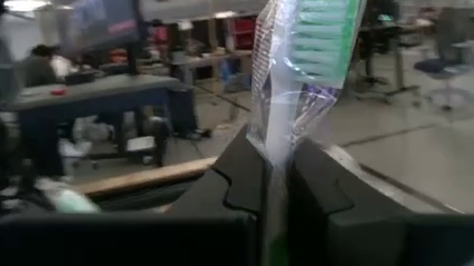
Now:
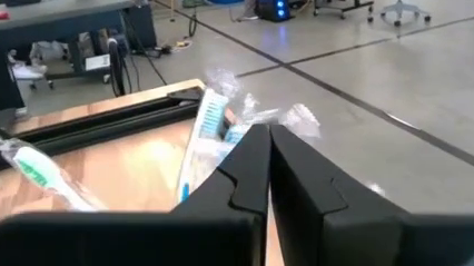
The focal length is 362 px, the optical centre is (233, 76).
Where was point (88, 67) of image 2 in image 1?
[130, 148]
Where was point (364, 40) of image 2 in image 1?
[412, 124]
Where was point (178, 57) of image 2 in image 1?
[218, 140]
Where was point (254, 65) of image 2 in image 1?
hidden
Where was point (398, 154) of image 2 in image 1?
hidden
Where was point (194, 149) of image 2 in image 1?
hidden
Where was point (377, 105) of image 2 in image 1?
[432, 194]
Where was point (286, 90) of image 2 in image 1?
hidden
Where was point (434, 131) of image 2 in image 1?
out of view
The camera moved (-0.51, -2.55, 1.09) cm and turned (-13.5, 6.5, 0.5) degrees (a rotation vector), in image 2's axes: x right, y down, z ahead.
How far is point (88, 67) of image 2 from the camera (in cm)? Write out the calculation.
Match in image 1: (130, 148)
Lens distortion: small
Without the rotation = (130, 148) rotated by (13.5, -6.5, -0.5) degrees = (87, 64)
Disparity in y = 64 - 67 = -3 px, too small to triangulate
Estimated depth ~ 334.8 cm
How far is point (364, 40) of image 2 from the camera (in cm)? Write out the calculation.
Match in image 1: (412, 124)
Lens distortion: small
Without the rotation = (412, 124) rotated by (13.5, -6.5, -0.5) degrees = (363, 37)
Disparity in y = 37 - 40 = -3 px, too small to triangulate
Estimated depth ~ 376.1 cm
